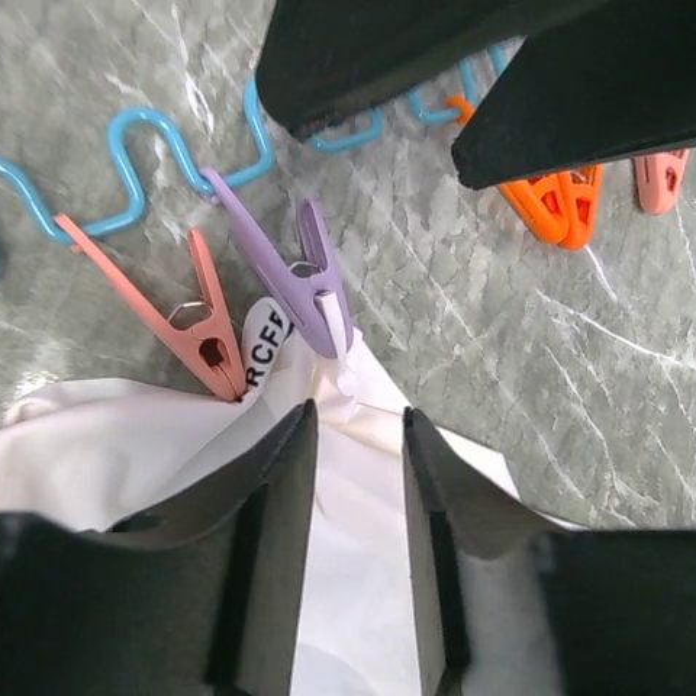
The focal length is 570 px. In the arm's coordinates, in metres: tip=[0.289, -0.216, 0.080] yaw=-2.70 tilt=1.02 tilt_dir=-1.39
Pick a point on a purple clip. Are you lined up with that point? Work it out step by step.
Purple clip: pixel (305, 274)
Where the gripper would land if it went straight down: (296, 412)
Gap right in the picture ≈ 0.000 m
Gap up in the picture ≈ 0.051 m
Picture right, in the arm's axes = (cos(yaw), sin(yaw)) = (cos(-2.70), sin(-2.70)) = (-0.904, -0.427)
Picture up, in the arm's axes = (-sin(yaw), cos(yaw)) = (0.427, -0.904)
Move = gap right * picture right + gap up * picture up = 0.000 * (-0.904, -0.427) + 0.051 * (0.427, -0.904) = (0.022, -0.046) m
Goal = tip + move = (0.289, -0.216) + (0.022, -0.046) = (0.311, -0.262) m
Length of the move = sqrt(0.022^2 + (-0.046)^2) = 0.051 m
Lined up (within 0.02 m)? 0.051 >= 0.02, so no
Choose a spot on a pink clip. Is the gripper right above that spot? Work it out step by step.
Pink clip: pixel (216, 369)
Where the gripper would land if it went straight down: (296, 412)
Gap right in the picture ≈ -0.032 m
Gap up in the picture ≈ 0.015 m
Picture right, in the arm's axes = (cos(yaw), sin(yaw)) = (cos(-2.70), sin(-2.70)) = (-0.904, -0.427)
Picture up, in the arm's axes = (-sin(yaw), cos(yaw)) = (0.427, -0.904)
Move = gap right * picture right + gap up * picture up = -0.032 * (-0.904, -0.427) + 0.015 * (0.427, -0.904) = (0.035, 0.000) m
Goal = tip + move = (0.289, -0.216) + (0.035, 0.000) = (0.324, -0.216) m
Length of the move = sqrt(0.035^2 + 0.000^2) = 0.035 m
Lined up (within 0.02 m)? 0.035 >= 0.02, so no
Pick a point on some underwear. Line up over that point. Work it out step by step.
Underwear: pixel (357, 567)
Where the gripper would land if it went straight down: (296, 412)
Gap right in the picture ≈ 0.025 m
Gap up in the picture ≈ -0.061 m
Picture right, in the arm's axes = (cos(yaw), sin(yaw)) = (cos(-2.70), sin(-2.70)) = (-0.904, -0.427)
Picture up, in the arm's axes = (-sin(yaw), cos(yaw)) = (0.427, -0.904)
Move = gap right * picture right + gap up * picture up = 0.025 * (-0.904, -0.427) + (-0.061) * (0.427, -0.904) = (-0.049, 0.044) m
Goal = tip + move = (0.289, -0.216) + (-0.049, 0.044) = (0.240, -0.172) m
Length of the move = sqrt((-0.049)^2 + 0.044^2) = 0.066 m
Lined up already (within 0.02 m)? 0.066 >= 0.02, so no
